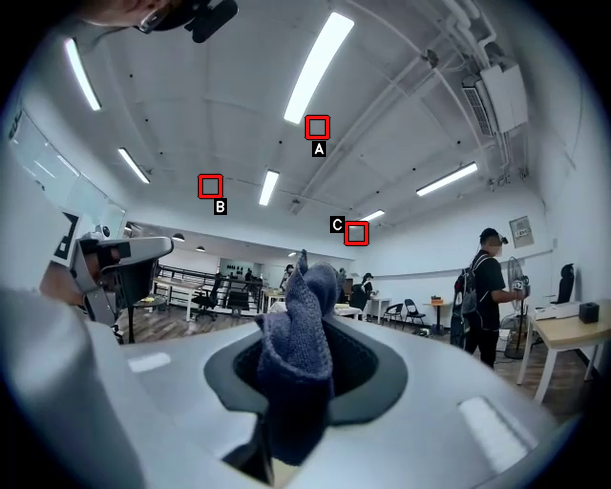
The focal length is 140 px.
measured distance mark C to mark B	5.65 m
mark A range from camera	2.07 m
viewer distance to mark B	3.73 m
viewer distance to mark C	5.86 m
